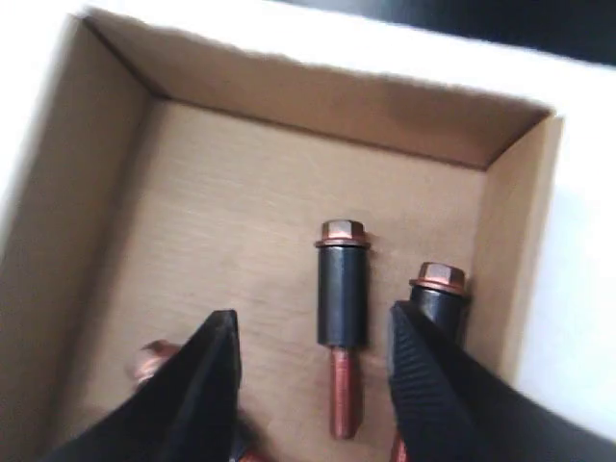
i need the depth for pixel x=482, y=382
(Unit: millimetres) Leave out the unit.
85
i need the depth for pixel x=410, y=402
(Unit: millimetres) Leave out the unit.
106
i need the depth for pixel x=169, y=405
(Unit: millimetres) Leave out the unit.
82
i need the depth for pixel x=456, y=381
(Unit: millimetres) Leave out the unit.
86
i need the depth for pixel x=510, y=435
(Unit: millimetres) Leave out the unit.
69
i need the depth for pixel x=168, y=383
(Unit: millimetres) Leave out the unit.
88
